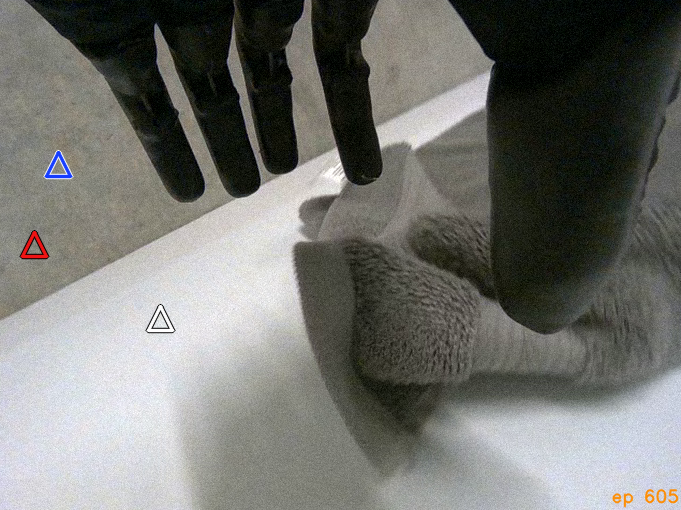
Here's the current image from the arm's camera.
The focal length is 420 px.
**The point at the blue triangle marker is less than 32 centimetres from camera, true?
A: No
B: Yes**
A

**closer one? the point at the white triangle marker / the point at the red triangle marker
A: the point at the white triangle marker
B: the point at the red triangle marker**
A

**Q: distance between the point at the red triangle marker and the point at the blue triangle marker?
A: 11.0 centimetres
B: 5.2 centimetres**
A

